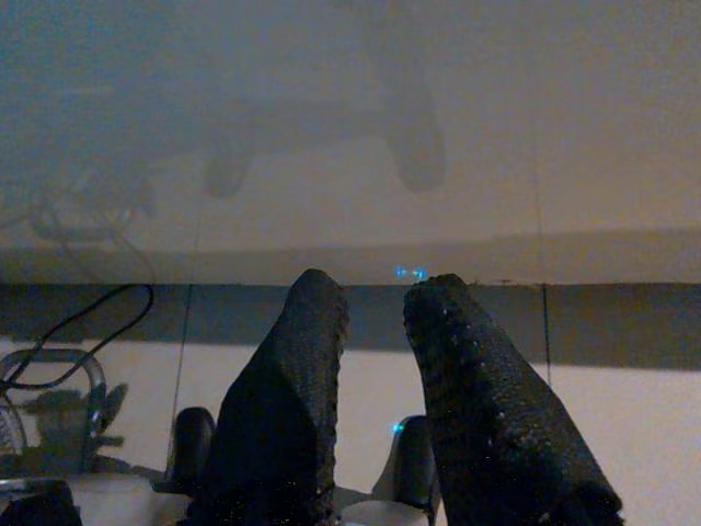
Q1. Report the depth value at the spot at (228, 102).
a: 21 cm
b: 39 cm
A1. a

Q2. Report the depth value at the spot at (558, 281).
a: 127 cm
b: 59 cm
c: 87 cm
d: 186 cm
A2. b

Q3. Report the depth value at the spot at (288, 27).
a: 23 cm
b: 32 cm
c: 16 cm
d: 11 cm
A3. c

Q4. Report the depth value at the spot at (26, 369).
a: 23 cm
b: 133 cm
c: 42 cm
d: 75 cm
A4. d

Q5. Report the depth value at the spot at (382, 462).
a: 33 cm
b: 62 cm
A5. b

